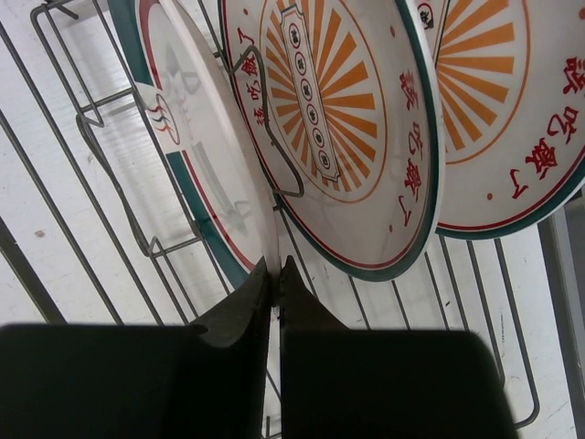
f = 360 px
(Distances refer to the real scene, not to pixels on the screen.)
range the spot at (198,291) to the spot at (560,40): 27cm
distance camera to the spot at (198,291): 30cm
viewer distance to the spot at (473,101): 16cm
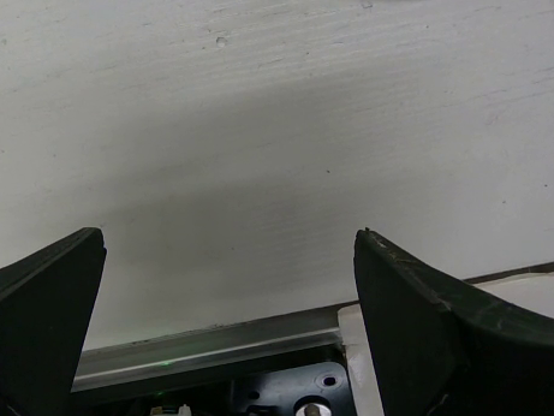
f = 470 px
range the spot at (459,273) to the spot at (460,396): 15cm
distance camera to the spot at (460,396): 8cm
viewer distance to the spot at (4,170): 19cm
